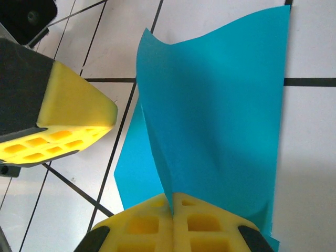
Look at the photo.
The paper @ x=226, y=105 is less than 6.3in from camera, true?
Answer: Yes
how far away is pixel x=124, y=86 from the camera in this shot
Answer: Roughly 6.8in
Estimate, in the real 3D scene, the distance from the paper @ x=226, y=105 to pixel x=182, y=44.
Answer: Roughly 2.2in
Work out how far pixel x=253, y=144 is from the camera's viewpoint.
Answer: Roughly 3.7in
